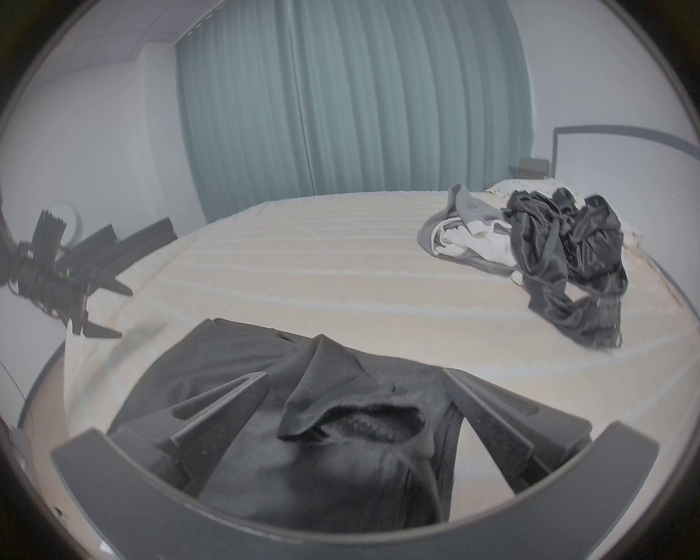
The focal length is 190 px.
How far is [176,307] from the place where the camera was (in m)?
0.26

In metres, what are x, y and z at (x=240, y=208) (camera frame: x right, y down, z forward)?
(-1.088, -0.725, 1.672)

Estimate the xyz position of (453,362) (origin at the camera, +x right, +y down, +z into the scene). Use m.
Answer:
(0.091, 0.071, 0.143)

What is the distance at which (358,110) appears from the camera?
1.04 meters

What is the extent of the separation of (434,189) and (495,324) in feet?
4.43

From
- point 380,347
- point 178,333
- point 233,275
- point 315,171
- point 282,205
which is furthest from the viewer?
point 315,171

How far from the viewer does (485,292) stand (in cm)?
21.2

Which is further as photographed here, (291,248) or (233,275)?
(291,248)

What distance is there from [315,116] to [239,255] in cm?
135.5

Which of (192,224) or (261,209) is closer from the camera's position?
(261,209)

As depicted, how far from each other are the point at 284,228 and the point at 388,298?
457 mm

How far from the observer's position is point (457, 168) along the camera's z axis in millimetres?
1096

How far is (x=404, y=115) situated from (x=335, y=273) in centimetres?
136.7

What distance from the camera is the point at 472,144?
0.98 m

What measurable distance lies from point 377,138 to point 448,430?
1.51 m

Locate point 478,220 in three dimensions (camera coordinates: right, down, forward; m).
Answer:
(0.202, -0.094, 0.250)

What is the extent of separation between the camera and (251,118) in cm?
116.0

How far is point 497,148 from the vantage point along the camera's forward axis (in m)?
0.94

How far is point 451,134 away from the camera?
0.98 meters

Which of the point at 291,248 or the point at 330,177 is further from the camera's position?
the point at 330,177

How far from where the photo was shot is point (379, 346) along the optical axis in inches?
6.64

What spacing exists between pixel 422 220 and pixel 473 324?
0.39 meters

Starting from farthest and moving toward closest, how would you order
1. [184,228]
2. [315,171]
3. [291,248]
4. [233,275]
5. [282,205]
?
[184,228]
[315,171]
[282,205]
[291,248]
[233,275]
